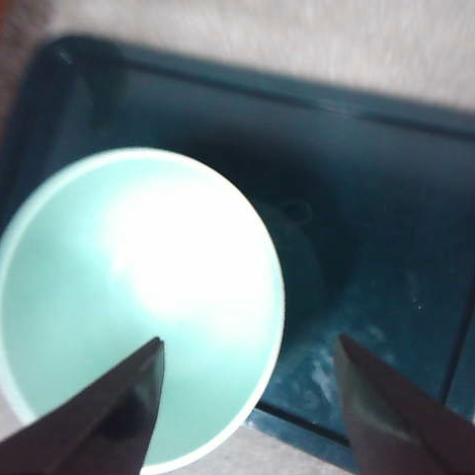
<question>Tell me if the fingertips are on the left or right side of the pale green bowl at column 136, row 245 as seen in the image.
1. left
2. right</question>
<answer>2.</answer>
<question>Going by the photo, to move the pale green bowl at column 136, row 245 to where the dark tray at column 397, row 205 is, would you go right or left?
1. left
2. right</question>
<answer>2.</answer>
